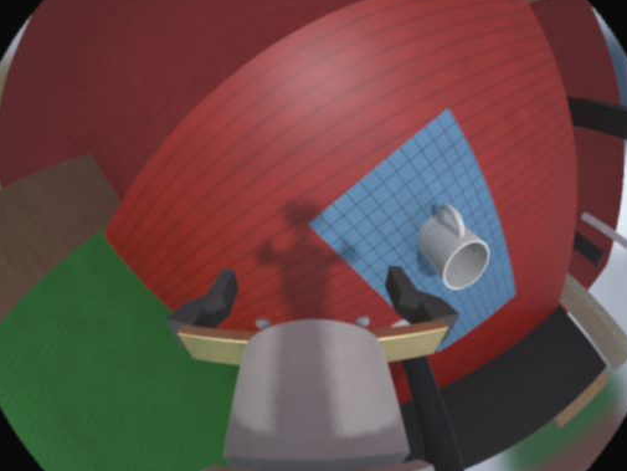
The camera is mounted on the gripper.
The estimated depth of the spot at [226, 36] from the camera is 0.784 m.
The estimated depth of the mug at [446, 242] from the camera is 0.264 m.
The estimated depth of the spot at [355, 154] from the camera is 0.285 m.
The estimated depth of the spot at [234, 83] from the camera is 0.238 m.
